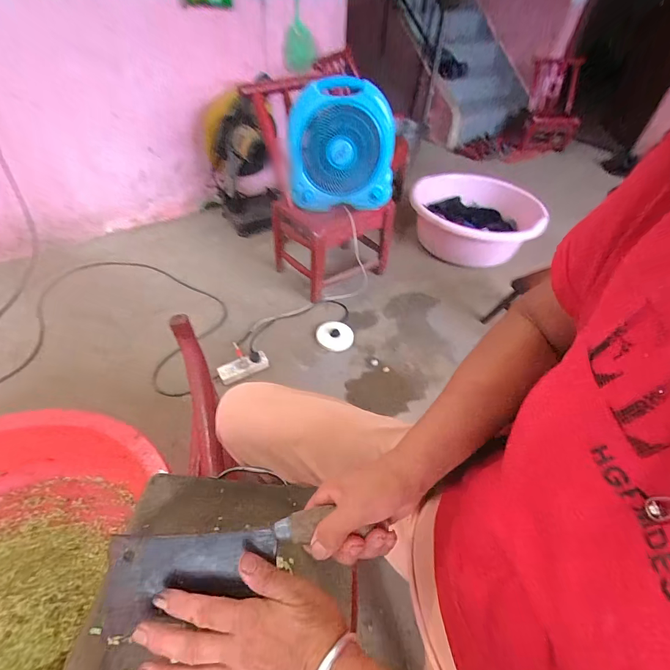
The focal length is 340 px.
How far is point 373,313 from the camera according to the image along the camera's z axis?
4.226 ft

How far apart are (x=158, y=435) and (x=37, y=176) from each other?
3.766 ft

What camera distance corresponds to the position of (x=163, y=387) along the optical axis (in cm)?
101.5

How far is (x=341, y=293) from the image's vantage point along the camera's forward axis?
4.357 ft

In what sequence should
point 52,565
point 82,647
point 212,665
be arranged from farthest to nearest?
point 52,565 → point 82,647 → point 212,665

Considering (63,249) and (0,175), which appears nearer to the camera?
(0,175)

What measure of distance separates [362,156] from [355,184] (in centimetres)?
8.9

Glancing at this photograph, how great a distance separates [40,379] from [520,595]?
4.207 ft

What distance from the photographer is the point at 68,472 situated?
2.702 ft

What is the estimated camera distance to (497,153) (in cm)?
239.2

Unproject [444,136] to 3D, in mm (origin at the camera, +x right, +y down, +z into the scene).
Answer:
(764, -1392, 2382)

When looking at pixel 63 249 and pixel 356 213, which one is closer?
pixel 356 213

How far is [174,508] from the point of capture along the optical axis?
1.428ft

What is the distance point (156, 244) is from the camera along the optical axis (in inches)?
59.21

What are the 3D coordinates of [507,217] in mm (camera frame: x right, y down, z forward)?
(879, -599, 1732)

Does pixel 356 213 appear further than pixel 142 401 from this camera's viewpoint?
Yes

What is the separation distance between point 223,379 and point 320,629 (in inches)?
32.19

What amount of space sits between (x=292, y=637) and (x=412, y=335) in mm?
1044

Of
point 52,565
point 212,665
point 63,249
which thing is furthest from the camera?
point 63,249

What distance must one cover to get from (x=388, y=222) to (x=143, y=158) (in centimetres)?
102.7

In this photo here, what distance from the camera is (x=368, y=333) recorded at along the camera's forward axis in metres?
1.21

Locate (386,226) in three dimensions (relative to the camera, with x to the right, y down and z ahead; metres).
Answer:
(0.198, -0.421, 1.321)

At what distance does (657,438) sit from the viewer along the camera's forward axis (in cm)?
16.8
